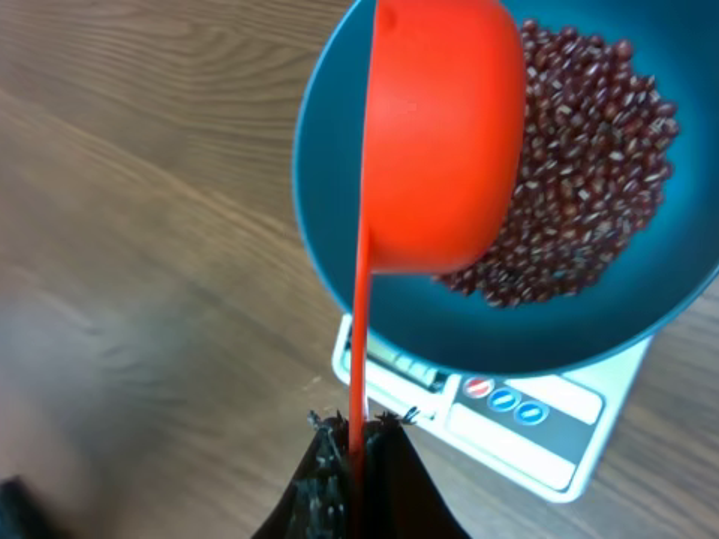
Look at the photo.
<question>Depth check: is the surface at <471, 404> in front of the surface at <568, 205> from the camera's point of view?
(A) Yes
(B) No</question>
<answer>(B) No</answer>
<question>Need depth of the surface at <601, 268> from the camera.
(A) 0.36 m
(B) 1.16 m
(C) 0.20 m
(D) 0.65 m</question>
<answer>(C) 0.20 m</answer>
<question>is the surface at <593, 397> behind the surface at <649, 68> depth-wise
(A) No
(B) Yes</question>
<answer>(B) Yes</answer>
